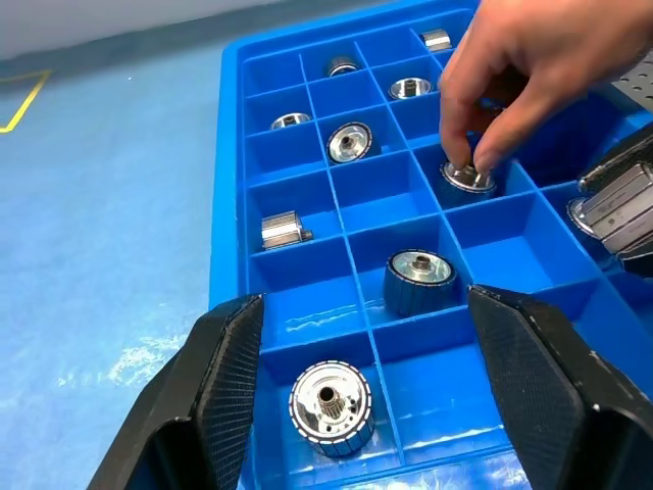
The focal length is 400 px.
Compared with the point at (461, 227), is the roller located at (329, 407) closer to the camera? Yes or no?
Yes
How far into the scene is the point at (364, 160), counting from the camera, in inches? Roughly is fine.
The depth is 10 inches.
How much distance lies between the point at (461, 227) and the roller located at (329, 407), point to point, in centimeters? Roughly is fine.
Best guess: 12 centimeters.
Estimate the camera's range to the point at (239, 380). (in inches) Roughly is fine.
Somewhere near 3 inches.
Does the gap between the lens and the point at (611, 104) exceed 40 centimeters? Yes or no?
No
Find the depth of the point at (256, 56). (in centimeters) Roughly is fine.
The camera is 35 centimeters from the point at (256, 56).
